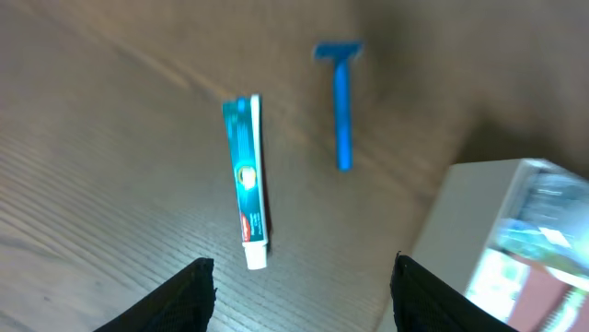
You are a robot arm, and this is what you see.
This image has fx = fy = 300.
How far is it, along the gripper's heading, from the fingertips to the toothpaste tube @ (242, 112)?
Estimated 179 mm.
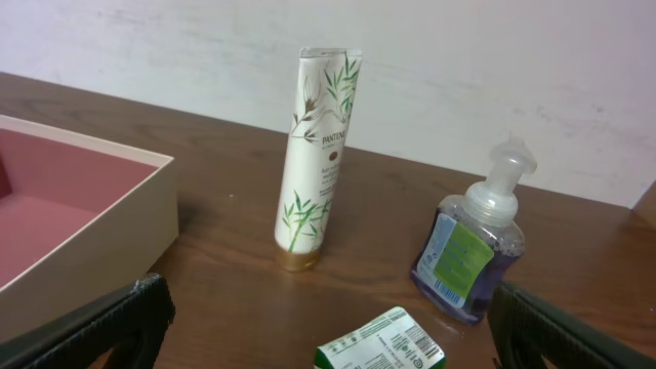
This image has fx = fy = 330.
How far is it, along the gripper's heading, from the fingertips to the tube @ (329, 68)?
Estimated 192 mm.
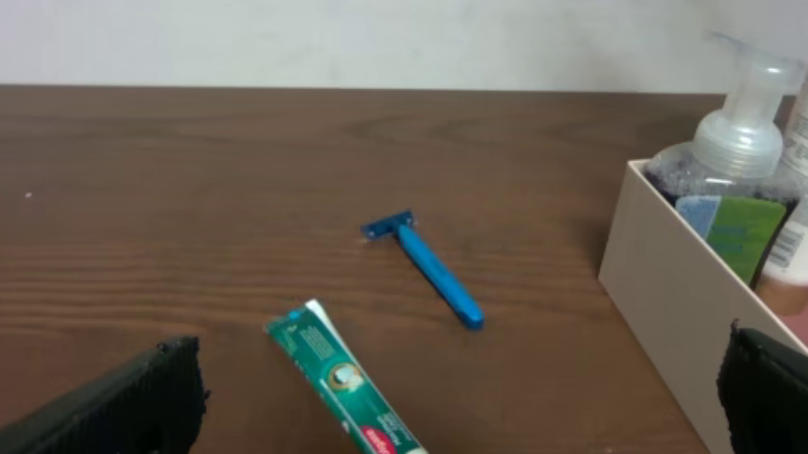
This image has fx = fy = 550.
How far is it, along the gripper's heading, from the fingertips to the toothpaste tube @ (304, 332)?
Estimated 158 mm.
